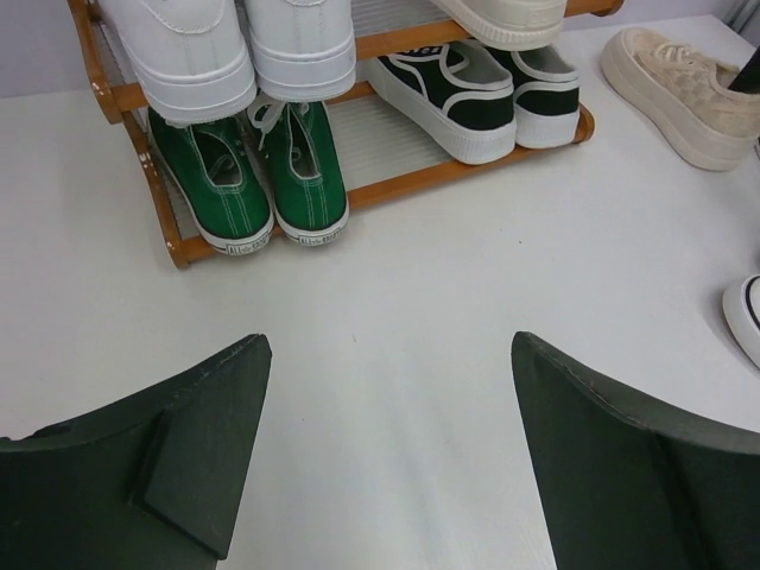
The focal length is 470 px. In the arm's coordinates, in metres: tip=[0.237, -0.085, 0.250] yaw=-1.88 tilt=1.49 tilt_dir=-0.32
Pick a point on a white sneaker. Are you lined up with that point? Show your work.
White sneaker: pixel (304, 50)
Spot straight below the gripper: (373, 495)
Error right in the image ≈ -0.055 m
Error up in the image ≈ 0.230 m
Image right, in the arm's axes = (cos(yaw), sin(yaw)) = (cos(-1.88), sin(-1.88)) = (-0.304, -0.953)
Image up, in the arm's axes = (-sin(yaw), cos(yaw)) = (0.953, -0.304)
Move = error right × image right + error up × image up = -0.055 × (-0.304, -0.953) + 0.230 × (0.953, -0.304) = (0.236, -0.018) m
New position = tip + move = (0.237, -0.085) + (0.236, -0.018) = (0.473, -0.103) m
Distance to move = √(0.236² + (-0.018)²) = 0.237 m
Lined up (within 0.02 m)? 0.237 ≥ 0.02, so no
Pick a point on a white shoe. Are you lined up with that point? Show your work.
White shoe: pixel (185, 48)
Spot straight below the gripper: (373, 495)
Error right in the image ≈ -0.123 m
Error up in the image ≈ 0.206 m
Image right, in the arm's axes = (cos(yaw), sin(yaw)) = (cos(-1.88), sin(-1.88)) = (-0.304, -0.953)
Image up, in the arm's axes = (-sin(yaw), cos(yaw)) = (0.953, -0.304)
Move = error right × image right + error up × image up = -0.123 × (-0.304, -0.953) + 0.206 × (0.953, -0.304) = (0.234, 0.055) m
New position = tip + move = (0.237, -0.085) + (0.234, 0.055) = (0.471, -0.030) m
Distance to move = √(0.234² + 0.055²) = 0.240 m
Lined up (within 0.02 m)? 0.240 ≥ 0.02, so no
